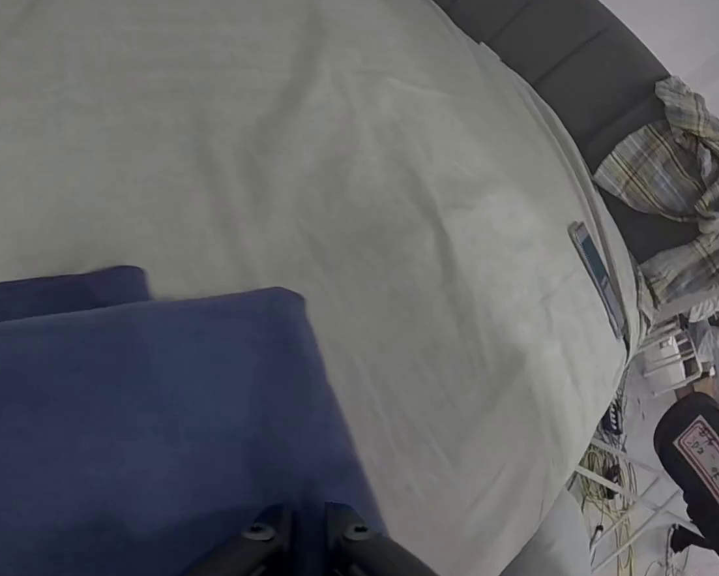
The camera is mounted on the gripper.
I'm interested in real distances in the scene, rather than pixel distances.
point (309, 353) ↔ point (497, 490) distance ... 152 millimeters
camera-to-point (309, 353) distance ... 149 millimeters
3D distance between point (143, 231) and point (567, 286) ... 399 millimeters
